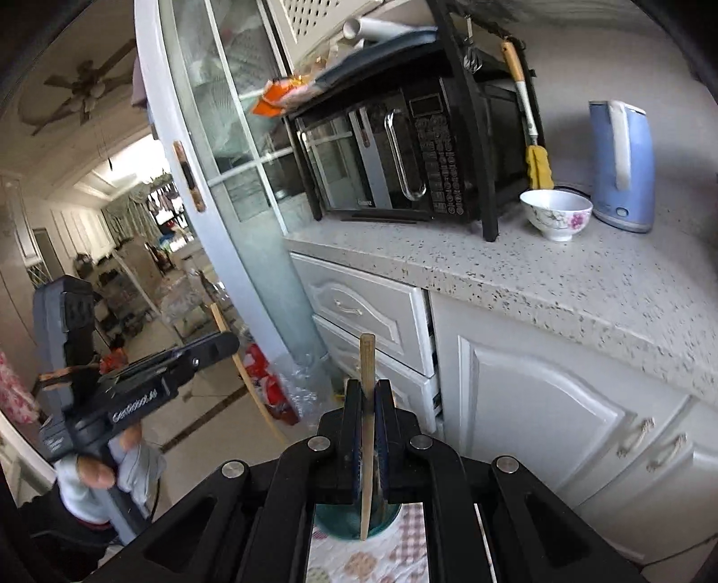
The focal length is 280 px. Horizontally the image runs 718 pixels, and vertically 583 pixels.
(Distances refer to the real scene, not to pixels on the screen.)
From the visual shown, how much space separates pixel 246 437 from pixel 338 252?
3.497 ft

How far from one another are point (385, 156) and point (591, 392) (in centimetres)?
50.5

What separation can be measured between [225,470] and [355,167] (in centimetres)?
58.5

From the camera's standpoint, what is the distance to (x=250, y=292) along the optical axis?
0.746 meters

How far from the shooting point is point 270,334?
2.721 ft

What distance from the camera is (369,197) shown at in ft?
1.799

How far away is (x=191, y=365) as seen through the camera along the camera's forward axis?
16.4 centimetres

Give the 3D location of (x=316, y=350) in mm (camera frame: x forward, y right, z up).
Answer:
(983, -165, -113)

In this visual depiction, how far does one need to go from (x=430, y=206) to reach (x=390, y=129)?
0.493 ft

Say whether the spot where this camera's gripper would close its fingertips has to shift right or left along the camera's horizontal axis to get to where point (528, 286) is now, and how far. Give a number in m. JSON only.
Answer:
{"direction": "right", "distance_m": 0.195}

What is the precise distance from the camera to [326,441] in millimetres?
81

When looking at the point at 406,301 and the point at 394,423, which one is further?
the point at 406,301

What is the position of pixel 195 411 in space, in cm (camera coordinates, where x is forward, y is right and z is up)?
(138.2, -100.1, -56.2)

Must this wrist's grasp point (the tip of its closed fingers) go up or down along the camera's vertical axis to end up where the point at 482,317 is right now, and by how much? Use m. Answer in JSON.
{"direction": "up", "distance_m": 0.038}

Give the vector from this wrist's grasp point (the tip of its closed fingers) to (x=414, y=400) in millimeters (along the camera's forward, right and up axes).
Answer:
(503, 125, -158)

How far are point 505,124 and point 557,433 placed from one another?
0.574 m

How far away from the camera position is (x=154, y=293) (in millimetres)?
1940

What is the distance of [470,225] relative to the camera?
46.3 centimetres

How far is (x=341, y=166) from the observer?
0.553m

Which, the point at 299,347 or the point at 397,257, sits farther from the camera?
the point at 299,347

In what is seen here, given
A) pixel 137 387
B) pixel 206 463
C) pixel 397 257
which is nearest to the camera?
pixel 137 387

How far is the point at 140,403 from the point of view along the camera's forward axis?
11.1cm

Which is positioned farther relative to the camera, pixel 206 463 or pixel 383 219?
pixel 206 463

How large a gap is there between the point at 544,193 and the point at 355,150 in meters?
0.374

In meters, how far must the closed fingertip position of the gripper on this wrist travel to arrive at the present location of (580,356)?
0.298

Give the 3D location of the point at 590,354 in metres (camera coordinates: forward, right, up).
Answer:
(0.244, 0.272, -0.042)

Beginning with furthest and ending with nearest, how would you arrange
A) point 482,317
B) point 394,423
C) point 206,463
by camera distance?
point 206,463, point 482,317, point 394,423
